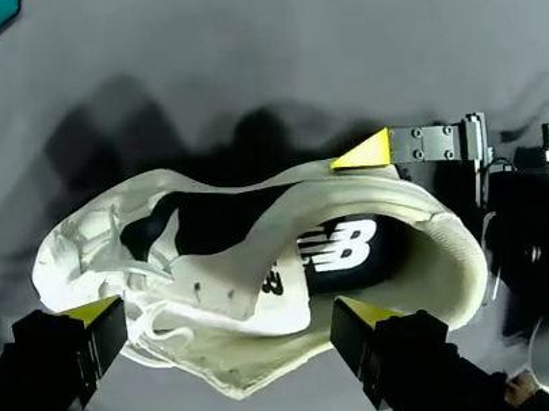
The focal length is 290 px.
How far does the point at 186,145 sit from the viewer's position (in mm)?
188

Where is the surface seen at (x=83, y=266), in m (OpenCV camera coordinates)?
(-0.109, 0.036, 0.136)

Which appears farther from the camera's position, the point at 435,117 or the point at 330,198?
the point at 435,117

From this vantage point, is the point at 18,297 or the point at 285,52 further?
the point at 18,297

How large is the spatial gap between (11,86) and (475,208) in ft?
1.249

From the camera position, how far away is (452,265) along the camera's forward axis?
101mm

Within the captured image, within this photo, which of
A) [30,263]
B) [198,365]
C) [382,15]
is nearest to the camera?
[198,365]

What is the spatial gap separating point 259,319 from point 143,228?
7.6 cm

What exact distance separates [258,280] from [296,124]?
11.6 cm

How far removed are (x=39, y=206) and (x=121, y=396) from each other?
0.802ft

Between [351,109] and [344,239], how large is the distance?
89mm

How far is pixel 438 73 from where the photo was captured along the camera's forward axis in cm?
17.9

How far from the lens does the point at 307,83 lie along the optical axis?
0.590ft

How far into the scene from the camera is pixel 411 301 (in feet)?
0.429

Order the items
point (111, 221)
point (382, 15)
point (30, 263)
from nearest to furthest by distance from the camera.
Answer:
point (111, 221)
point (382, 15)
point (30, 263)

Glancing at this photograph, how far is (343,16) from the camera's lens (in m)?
0.168

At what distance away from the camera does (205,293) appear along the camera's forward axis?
4.48 inches

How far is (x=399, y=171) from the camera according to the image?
0.194 m

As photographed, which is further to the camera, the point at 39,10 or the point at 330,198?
the point at 39,10

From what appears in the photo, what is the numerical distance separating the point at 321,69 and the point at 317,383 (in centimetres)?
27.7

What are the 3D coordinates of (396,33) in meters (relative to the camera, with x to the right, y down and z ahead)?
(0.094, -0.125, 0.171)

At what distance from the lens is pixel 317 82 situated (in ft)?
0.590

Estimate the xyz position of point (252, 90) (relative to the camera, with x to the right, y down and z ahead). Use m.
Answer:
(-0.013, -0.077, 0.180)
